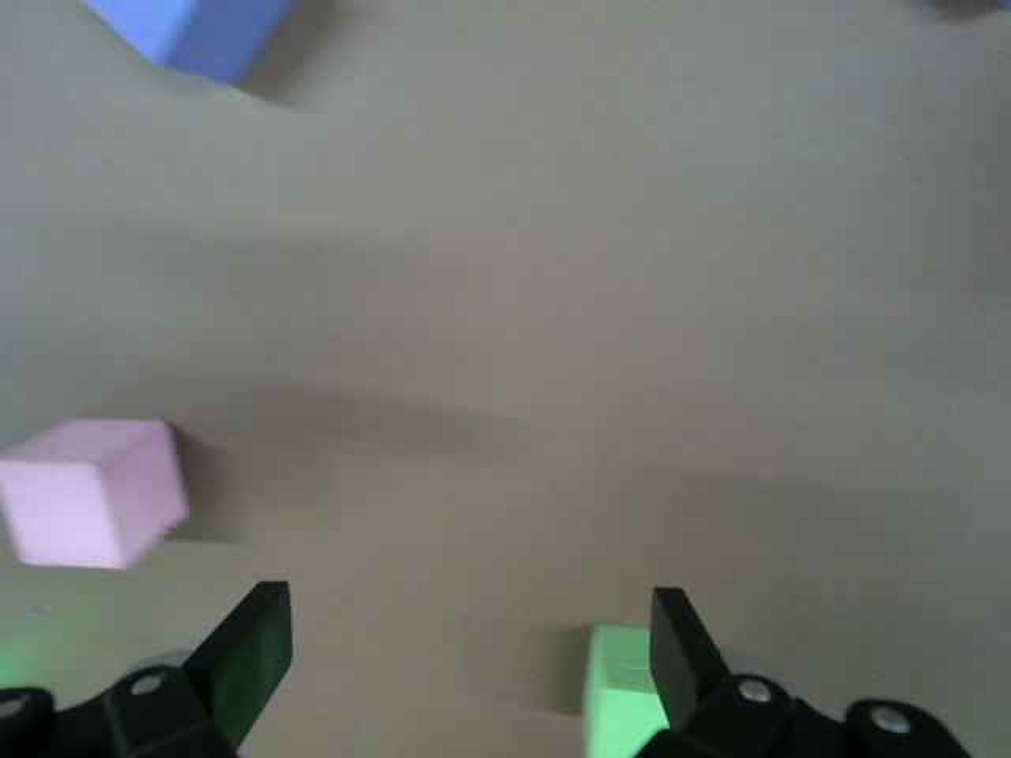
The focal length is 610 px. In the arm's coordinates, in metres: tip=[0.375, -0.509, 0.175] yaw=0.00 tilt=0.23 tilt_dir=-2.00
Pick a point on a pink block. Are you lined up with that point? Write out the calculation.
Pink block: at (92, 491)
Where the gripper would land: (523, 402)
Error right in the image ≈ -0.216 m
Error up in the image ≈ -0.031 m
Image right, in the arm's axes = (cos(yaw), sin(yaw)) = (cos(0.00), sin(0.00)) = (1.000, 0.000)
Image up, in the arm's axes = (-sin(yaw), cos(yaw)) = (0.000, 1.000)
Move = error right × image right + error up × image up = -0.216 × (1.000, 0.000) + (-0.031) × (0.000, 1.000) = (-0.216, -0.031) m
Target = tip + move = (0.375, -0.509) + (-0.216, -0.031) = (0.159, -0.540) m
Length of the move = √((-0.216)² + (-0.031)²) = 0.218 m
Lined up (within 0.02 m)? 0.218 ≥ 0.02, so no
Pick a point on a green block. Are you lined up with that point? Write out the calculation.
Green block: at (626, 689)
Where the gripper would land: (523, 402)
Error right in the image ≈ 0.057 m
Error up in the image ≈ -0.142 m
Image right, in the arm's axes = (cos(yaw), sin(yaw)) = (cos(0.00), sin(0.00)) = (1.000, 0.000)
Image up, in the arm's axes = (-sin(yaw), cos(yaw)) = (0.000, 1.000)
Move = error right × image right + error up × image up = 0.057 × (1.000, 0.000) + (-0.142) × (0.000, 1.000) = (0.057, -0.142) m
Target = tip + move = (0.375, -0.509) + (0.057, -0.142) = (0.432, -0.651) m
Length of the move = √(0.057² + (-0.142)²) = 0.153 m
Lined up (within 0.02 m)? 0.153 ≥ 0.02, so no
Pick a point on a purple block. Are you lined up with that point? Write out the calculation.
Purple block: at (199, 29)
Where the gripper would land: (523, 402)
Error right in the image ≈ -0.127 m
Error up in the image ≈ 0.177 m
Image right, in the arm's axes = (cos(yaw), sin(yaw)) = (cos(0.00), sin(0.00)) = (1.000, 0.000)
Image up, in the arm's axes = (-sin(yaw), cos(yaw)) = (0.000, 1.000)
Move = error right × image right + error up × image up = -0.127 × (1.000, 0.000) + 0.177 × (0.000, 1.000) = (-0.127, 0.177) m
Target = tip + move = (0.375, -0.509) + (-0.127, 0.177) = (0.248, -0.332) m
Length of the move = √((-0.127)² + 0.177²) = 0.218 m
Lined up (within 0.02 m)? 0.218 ≥ 0.02, so no
